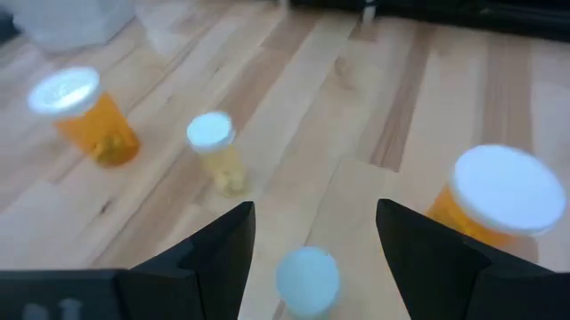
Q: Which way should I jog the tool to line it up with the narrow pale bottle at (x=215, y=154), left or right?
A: Relative to the gripper, the narrow pale bottle at (x=215, y=154) is on the left.
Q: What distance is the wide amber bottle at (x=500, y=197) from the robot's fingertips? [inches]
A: Distance from the fingertips to the wide amber bottle at (x=500, y=197): 3.4 in.
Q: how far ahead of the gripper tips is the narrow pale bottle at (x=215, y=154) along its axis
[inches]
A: Along the gripper's pointing direction, the narrow pale bottle at (x=215, y=154) lies ahead of the fingertips by 2.6 in.
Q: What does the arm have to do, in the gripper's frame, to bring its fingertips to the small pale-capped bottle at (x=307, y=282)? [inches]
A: The end effector reaches the small pale-capped bottle at (x=307, y=282) with its fingertips after moving 0.1 in to the left, 1.2 in down and 0.1 in back.
